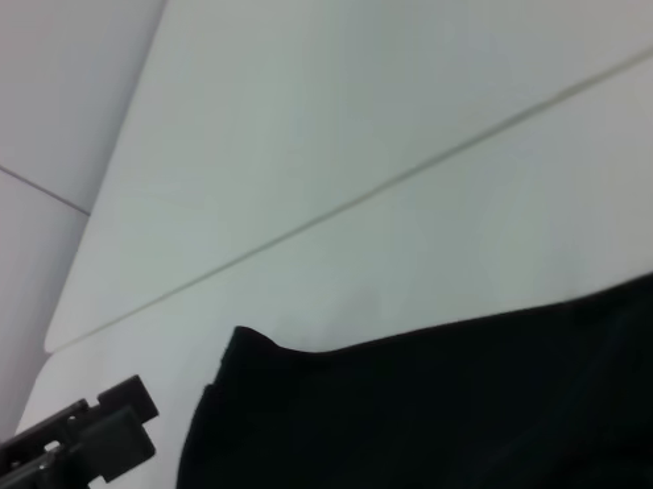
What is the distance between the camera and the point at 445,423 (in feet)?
1.036

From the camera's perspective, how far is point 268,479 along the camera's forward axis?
383 millimetres

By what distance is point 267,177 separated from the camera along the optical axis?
555 millimetres

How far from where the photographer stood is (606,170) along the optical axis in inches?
12.57

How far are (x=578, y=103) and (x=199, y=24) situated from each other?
1.939 ft

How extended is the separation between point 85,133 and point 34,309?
210 millimetres

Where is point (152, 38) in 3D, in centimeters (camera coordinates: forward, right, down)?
(98.8, -21.7, -25.6)

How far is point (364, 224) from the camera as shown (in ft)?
1.422

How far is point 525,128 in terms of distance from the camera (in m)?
0.368

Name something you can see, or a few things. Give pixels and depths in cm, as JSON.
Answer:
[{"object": "black shirt", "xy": [462, 440], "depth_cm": 30.4}]

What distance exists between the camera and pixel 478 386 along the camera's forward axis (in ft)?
1.026

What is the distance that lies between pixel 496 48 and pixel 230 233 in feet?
0.760

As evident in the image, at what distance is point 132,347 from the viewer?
0.601 metres

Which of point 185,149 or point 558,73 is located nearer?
point 558,73

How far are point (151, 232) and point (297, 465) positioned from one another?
14.07 inches

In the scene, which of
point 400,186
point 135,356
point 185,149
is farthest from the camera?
point 185,149

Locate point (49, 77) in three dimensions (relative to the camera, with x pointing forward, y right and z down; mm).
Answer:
(882, -308, -187)

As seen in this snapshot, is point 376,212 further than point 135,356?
No
